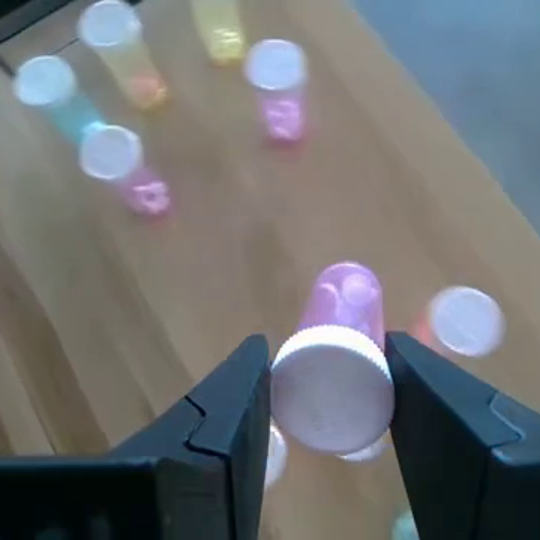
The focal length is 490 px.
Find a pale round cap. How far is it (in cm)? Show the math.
Pixel: (332, 390)
Endpoints: (333, 326), (333, 453)
Apparent size = 453 - 326 = 127 px
True size ≈ 2.6 cm
Depth = focal length * true size / apparent size = 490 * 2.6 / 127 = 10.0 cm
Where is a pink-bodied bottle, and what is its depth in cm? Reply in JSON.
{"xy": [113, 152], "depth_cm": 21.8}
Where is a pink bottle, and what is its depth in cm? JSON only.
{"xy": [276, 65], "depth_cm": 22.2}
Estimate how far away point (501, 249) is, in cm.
25.8
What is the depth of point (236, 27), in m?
0.28
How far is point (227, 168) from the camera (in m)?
0.28
